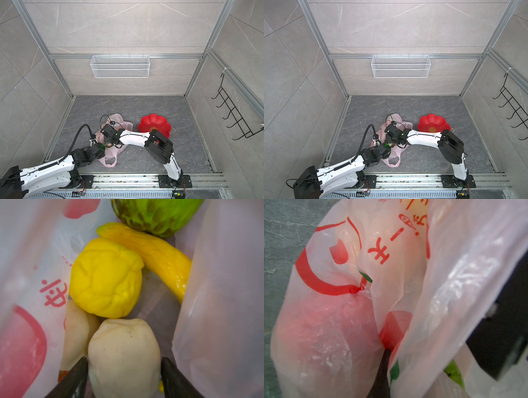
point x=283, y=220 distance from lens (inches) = 4.8
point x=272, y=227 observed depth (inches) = 4.7
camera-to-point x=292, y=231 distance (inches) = 4.9
